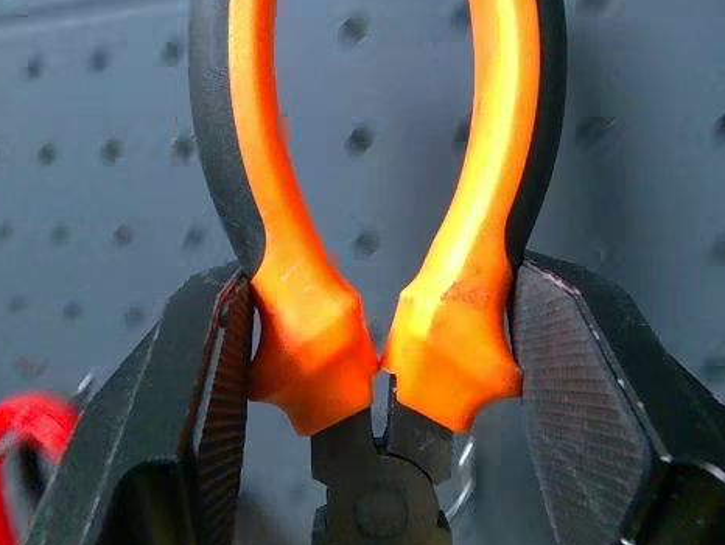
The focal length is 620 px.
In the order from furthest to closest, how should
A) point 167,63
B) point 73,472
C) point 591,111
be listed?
point 167,63 > point 591,111 > point 73,472

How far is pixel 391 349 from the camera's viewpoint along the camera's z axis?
0.089m

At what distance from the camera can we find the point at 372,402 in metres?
0.091

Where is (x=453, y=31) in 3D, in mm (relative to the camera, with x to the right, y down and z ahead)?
(20, -54, 137)

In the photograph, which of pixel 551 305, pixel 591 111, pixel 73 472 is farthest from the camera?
pixel 591 111

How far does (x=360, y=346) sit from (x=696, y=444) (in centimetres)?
4.2

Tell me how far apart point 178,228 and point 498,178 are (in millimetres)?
113

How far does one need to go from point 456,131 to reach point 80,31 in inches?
4.36

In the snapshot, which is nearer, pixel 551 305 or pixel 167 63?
pixel 551 305

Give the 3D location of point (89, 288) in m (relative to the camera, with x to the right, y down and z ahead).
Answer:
(-0.086, 0.005, 0.189)

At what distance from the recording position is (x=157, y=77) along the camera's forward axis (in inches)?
6.40

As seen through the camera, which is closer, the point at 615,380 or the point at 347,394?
the point at 615,380

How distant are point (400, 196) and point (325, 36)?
0.140 ft

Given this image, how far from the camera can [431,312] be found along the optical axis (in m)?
0.086

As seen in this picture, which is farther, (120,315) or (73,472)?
(120,315)

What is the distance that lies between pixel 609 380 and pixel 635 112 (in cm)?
8.4

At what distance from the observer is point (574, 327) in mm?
76

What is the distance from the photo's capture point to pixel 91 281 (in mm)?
188

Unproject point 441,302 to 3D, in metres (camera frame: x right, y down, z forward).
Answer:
(0.011, 0.004, 0.086)

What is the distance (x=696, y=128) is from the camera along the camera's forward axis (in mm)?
130

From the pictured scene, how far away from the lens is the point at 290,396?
0.287ft

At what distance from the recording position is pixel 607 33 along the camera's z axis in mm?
129

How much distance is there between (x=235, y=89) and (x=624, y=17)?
9.0 cm
